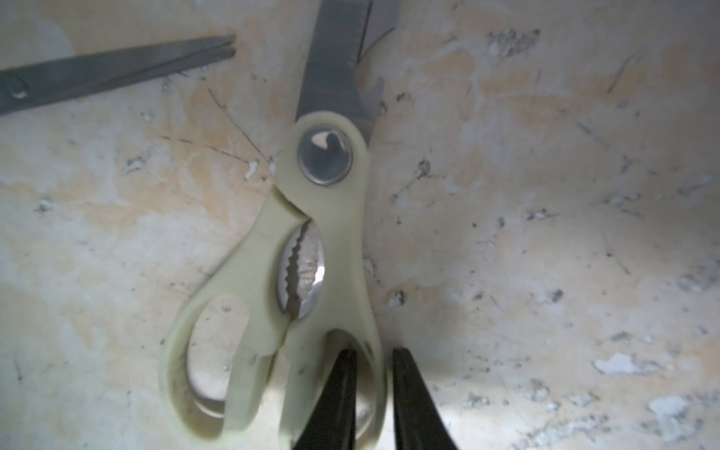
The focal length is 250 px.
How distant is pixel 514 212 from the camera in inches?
3.24

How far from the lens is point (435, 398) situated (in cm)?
9.6

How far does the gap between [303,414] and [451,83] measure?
11.0cm

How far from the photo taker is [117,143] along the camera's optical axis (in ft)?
0.265

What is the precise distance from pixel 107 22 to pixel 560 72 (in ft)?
0.438

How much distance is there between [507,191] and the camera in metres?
0.081

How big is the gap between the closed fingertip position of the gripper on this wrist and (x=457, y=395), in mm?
35

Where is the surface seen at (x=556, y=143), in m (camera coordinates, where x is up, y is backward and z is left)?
(0.022, -0.078, -0.058)

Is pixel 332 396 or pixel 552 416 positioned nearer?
pixel 332 396

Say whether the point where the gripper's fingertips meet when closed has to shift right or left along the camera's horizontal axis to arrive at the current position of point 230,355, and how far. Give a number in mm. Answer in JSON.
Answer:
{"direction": "left", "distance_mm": 53}

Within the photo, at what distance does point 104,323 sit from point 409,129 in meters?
0.129

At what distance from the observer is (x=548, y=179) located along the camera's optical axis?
80 mm

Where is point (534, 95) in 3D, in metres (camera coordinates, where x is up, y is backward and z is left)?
(0.035, -0.075, -0.049)

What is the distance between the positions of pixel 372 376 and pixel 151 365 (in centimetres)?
8.6

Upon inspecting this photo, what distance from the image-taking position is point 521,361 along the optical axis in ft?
0.303

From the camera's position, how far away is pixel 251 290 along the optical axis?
84 mm

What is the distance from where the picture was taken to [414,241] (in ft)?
0.277

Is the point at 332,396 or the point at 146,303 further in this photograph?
the point at 146,303

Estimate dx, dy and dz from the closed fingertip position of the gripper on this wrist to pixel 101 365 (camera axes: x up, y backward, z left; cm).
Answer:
(-0.2, -0.3, 10.4)

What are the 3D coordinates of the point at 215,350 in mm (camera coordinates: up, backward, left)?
(-46, -95, 57)

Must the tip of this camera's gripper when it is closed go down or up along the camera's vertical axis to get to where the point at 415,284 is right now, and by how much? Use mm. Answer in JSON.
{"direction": "up", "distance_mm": 30}

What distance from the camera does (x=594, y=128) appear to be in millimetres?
77

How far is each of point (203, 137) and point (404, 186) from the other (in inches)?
2.59

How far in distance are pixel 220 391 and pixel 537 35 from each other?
0.511ft

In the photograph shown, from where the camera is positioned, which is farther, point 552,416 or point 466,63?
point 552,416
